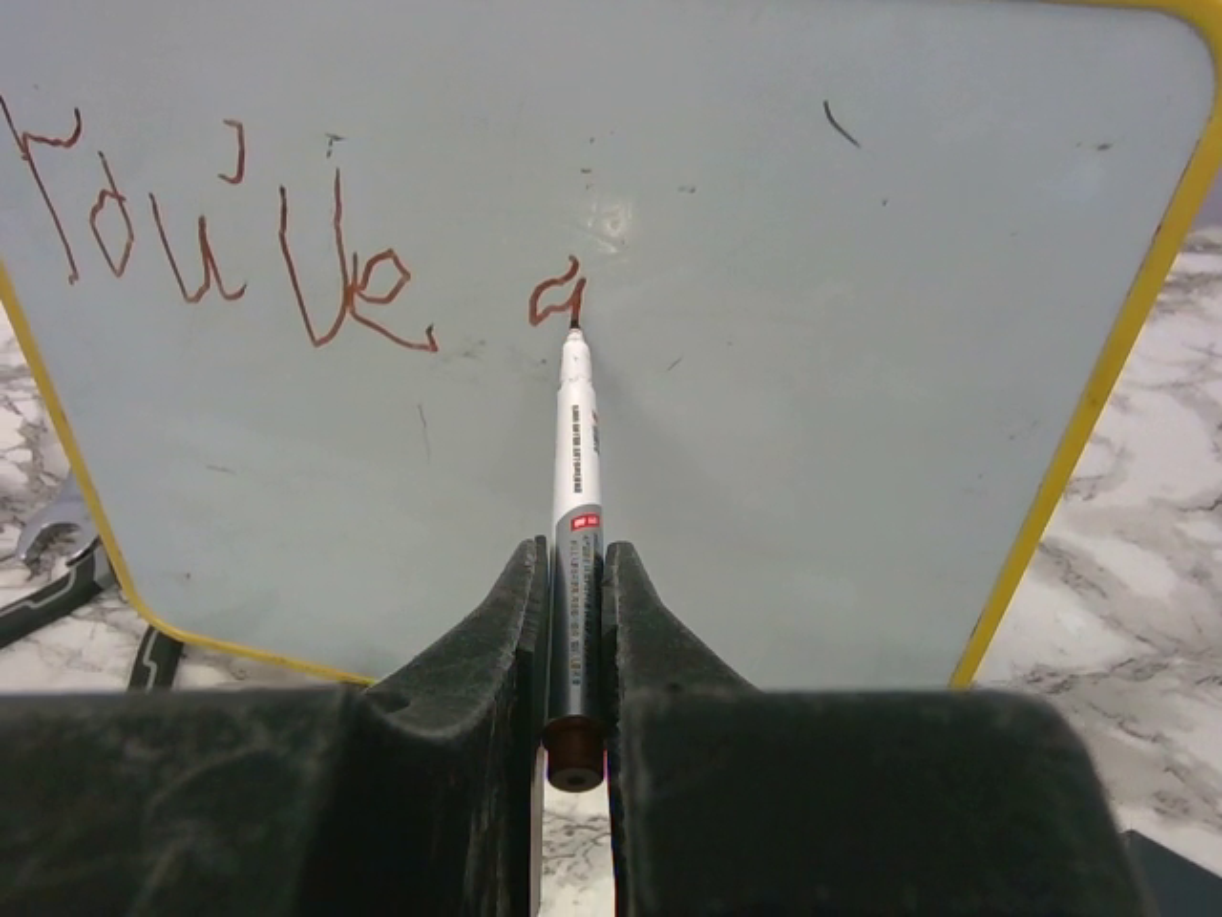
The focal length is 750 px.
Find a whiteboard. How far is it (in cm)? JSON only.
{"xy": [850, 228], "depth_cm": 18.1}
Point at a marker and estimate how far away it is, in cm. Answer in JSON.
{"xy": [575, 717], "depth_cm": 10.5}
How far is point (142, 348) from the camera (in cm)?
25.3
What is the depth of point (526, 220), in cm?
19.8
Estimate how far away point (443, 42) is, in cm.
17.9
